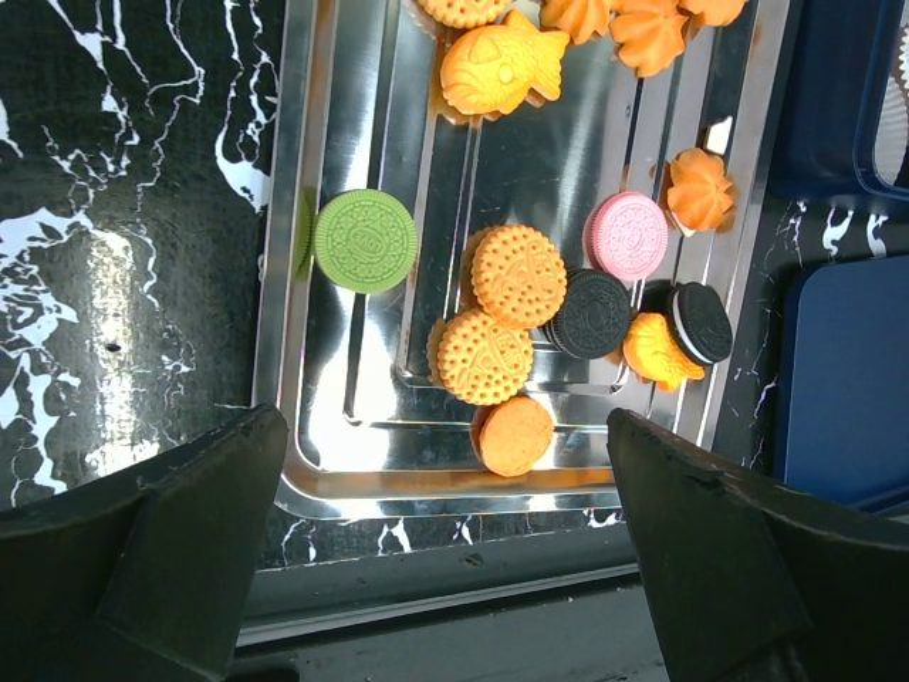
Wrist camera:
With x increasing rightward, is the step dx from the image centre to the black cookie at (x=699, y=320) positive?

Yes

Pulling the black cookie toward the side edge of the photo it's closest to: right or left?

Right

